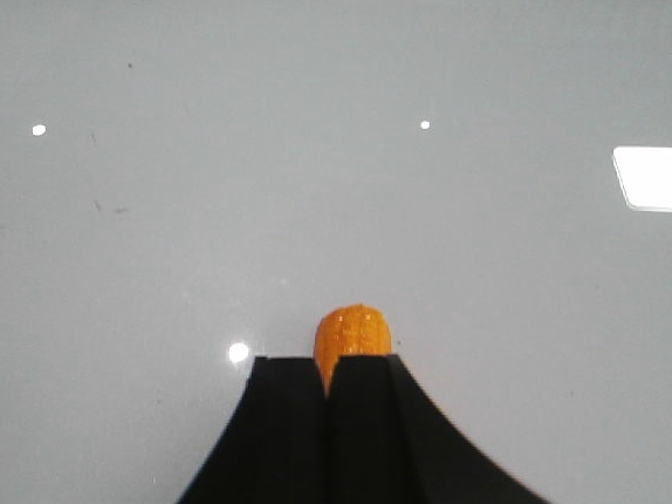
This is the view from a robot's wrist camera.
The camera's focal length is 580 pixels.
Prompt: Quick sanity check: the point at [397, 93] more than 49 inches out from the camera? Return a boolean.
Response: False

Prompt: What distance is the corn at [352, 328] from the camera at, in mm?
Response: 320 millimetres.

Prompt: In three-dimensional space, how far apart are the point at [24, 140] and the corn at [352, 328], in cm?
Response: 37.8 centimetres.

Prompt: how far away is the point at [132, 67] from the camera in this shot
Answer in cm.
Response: 58.8 centimetres.

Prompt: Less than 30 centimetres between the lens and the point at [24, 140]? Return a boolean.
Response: False

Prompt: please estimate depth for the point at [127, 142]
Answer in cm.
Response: 50.6 centimetres.

